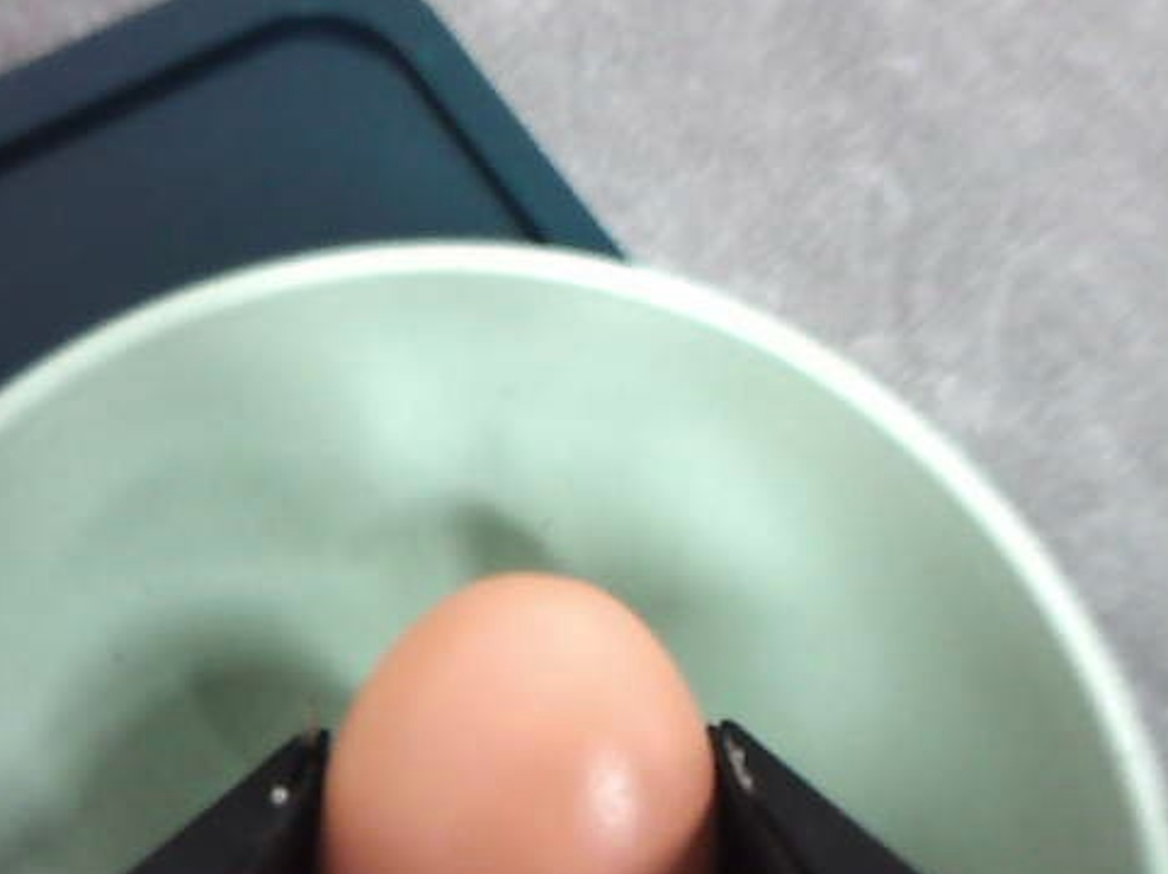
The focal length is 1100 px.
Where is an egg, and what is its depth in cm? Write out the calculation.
Position in the image: (520, 855)
Opposite edges: (321, 826), (712, 826)
Size in pixels = 712 − 321 = 391 px
True size ≈ 3.9 cm
Distance from the camera = focal length × true size ÷ size in pixels = 1100 × 3.9 ÷ 391 = 11.0 cm
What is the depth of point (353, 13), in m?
0.195
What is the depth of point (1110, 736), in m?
0.114
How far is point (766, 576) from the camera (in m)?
0.144
